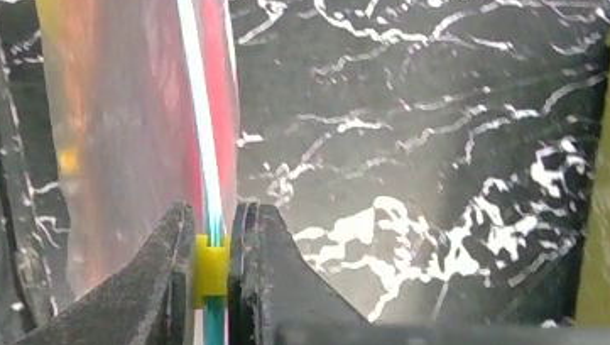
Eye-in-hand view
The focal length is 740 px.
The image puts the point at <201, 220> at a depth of 146 millimetres.
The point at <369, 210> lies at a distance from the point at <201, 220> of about 313 millimetres.
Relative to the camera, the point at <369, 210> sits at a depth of 453 millimetres.
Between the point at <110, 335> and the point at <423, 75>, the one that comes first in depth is the point at <110, 335>.
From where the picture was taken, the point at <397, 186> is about 461 millimetres away.
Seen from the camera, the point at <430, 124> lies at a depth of 476 millimetres.
